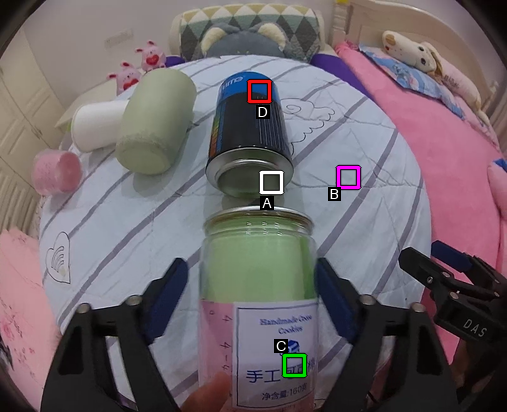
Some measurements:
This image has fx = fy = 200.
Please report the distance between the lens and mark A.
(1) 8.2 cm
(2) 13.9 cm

2

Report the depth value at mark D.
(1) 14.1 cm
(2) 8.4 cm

1

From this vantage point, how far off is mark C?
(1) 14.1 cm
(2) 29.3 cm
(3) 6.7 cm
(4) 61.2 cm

3

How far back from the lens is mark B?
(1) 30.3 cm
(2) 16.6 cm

2

